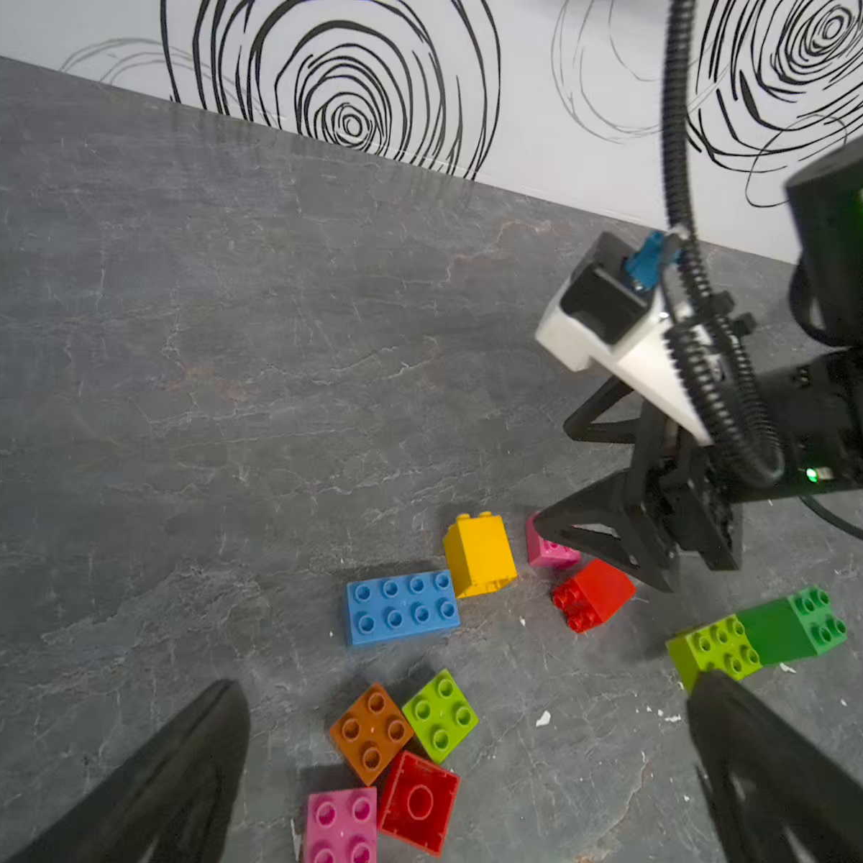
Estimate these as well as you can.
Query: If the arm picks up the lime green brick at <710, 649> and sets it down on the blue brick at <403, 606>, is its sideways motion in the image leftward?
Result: yes
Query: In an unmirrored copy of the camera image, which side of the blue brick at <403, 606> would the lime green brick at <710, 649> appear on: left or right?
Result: right
